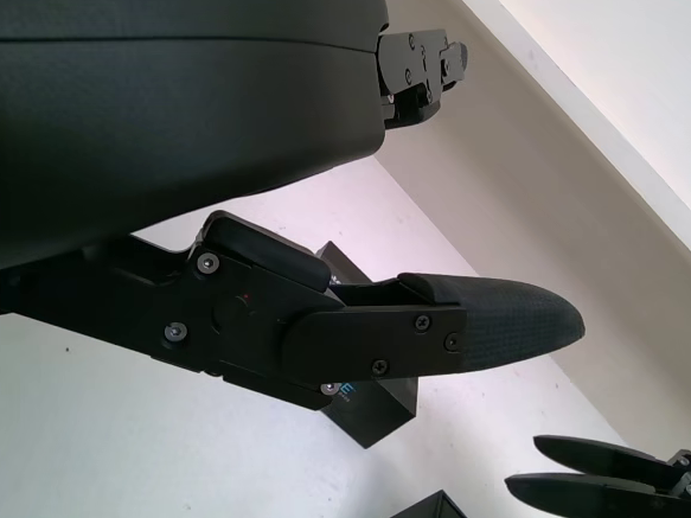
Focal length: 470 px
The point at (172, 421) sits 175 mm from the camera.
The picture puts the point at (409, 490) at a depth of 240 mm.
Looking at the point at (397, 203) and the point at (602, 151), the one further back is the point at (397, 203).
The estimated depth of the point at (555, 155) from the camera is 510 mm.
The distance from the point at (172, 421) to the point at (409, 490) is 131 mm.
